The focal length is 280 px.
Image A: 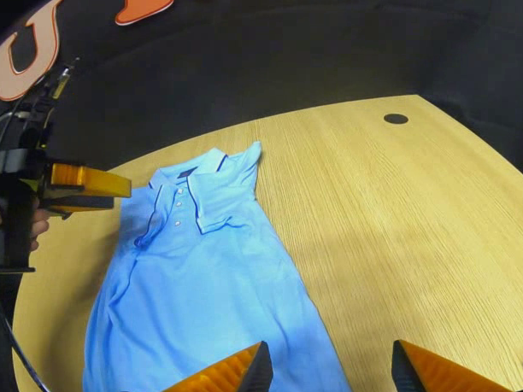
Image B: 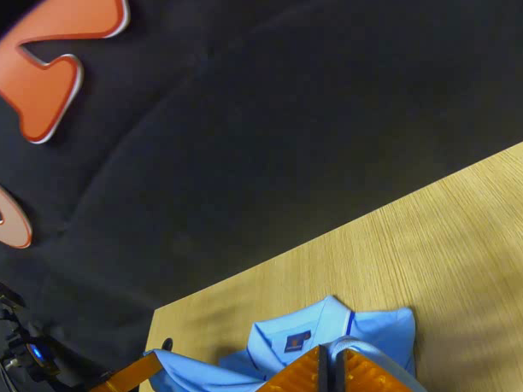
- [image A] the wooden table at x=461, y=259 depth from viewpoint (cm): 24.4
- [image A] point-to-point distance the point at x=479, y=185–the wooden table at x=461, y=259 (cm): 16.8
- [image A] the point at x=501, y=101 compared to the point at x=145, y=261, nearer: point at x=145, y=261
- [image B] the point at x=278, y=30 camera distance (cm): 17.4
